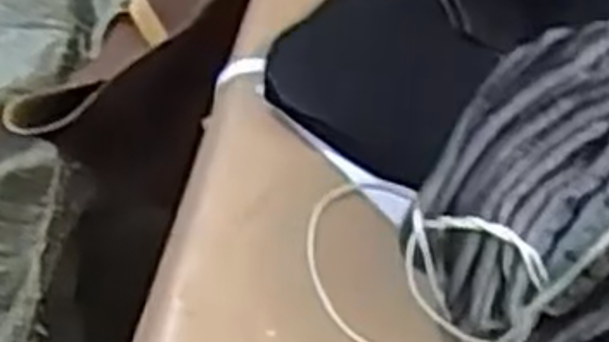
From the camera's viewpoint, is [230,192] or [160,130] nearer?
[230,192]

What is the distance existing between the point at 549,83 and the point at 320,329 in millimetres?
136

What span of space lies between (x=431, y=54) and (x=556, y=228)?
0.482 feet

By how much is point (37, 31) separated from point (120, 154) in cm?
14.6

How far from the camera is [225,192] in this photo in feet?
1.689

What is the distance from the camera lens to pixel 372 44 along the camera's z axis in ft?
1.823

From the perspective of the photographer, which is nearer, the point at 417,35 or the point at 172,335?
the point at 172,335

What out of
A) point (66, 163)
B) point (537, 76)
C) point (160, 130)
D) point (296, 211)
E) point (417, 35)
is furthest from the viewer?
point (66, 163)

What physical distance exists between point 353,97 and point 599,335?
17.3 centimetres

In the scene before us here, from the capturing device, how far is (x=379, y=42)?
0.556 meters

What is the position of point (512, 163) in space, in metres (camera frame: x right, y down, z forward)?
(0.074, -0.003, 0.422)

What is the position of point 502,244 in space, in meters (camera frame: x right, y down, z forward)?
(0.070, 0.026, 0.418)

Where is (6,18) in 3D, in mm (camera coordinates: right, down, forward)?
(-226, -116, 911)

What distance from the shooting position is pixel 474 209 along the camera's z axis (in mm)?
428

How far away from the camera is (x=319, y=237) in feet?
1.642

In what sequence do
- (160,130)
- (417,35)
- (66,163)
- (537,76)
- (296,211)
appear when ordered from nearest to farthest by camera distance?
1. (537,76)
2. (296,211)
3. (417,35)
4. (160,130)
5. (66,163)

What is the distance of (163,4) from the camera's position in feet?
2.505

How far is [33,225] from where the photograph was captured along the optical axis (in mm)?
902

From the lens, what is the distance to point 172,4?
75.9 cm

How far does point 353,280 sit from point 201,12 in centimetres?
26.2

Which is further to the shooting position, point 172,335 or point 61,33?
point 61,33

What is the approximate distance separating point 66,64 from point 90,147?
99mm

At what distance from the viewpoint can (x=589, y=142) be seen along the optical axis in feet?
1.363
